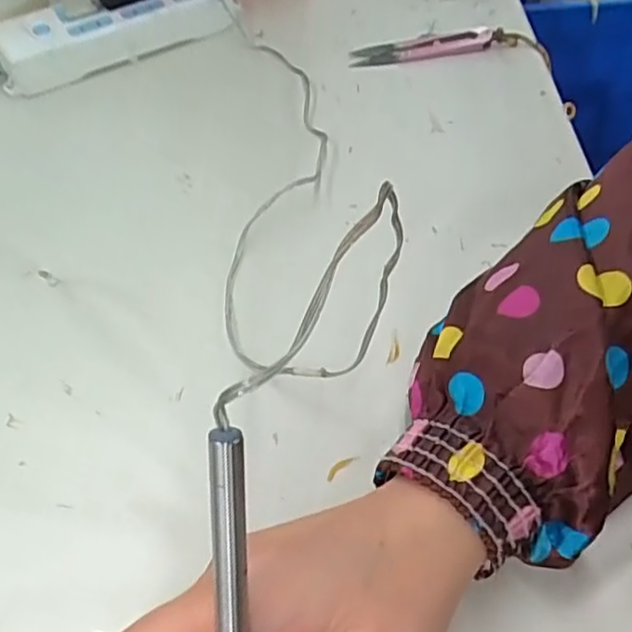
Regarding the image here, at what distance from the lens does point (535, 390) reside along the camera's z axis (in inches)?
8.73

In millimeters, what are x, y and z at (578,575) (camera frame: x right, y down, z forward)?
(99, 98, 236)

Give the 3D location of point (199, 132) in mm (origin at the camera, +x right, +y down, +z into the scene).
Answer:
(-82, -129, 472)

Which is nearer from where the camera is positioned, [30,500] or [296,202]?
[30,500]

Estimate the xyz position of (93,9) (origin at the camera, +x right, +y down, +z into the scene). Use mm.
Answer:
(-172, -237, 526)

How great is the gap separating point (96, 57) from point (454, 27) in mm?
285

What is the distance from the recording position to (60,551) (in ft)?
0.885

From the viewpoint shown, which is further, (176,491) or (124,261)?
(124,261)

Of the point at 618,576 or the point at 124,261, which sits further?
the point at 124,261

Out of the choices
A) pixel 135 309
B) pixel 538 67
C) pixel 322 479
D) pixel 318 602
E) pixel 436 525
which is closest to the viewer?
pixel 318 602

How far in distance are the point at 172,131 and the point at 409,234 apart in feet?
0.676

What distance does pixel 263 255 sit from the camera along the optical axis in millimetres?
372

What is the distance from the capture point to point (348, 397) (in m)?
0.300

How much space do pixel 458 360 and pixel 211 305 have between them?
15.6 centimetres

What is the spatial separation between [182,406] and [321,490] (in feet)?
0.263

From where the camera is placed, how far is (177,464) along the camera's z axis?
0.957ft

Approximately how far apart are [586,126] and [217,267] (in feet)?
3.592

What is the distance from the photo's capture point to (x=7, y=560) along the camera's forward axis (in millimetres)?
269

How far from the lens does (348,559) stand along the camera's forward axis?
19.0 centimetres

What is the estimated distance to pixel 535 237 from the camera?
0.290 meters

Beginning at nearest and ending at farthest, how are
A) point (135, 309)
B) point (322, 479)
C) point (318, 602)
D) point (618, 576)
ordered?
point (318, 602)
point (618, 576)
point (322, 479)
point (135, 309)

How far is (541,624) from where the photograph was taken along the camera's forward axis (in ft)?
0.749

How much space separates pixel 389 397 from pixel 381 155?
0.613ft
